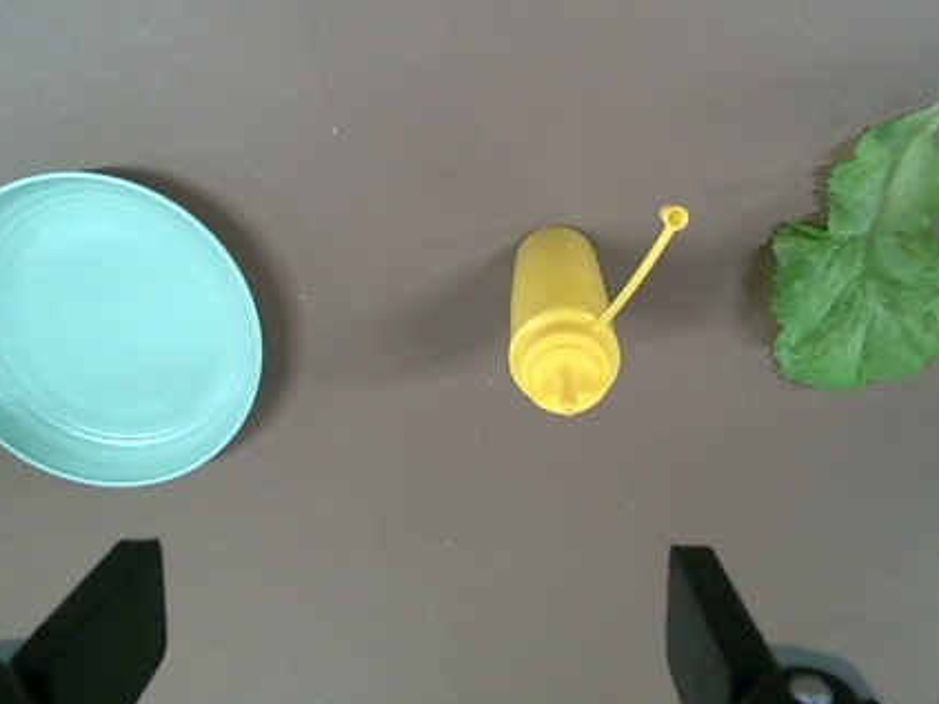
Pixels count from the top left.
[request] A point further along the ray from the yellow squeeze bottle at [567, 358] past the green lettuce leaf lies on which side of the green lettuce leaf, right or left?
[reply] right
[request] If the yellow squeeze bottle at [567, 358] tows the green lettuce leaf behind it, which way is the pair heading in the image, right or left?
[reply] left
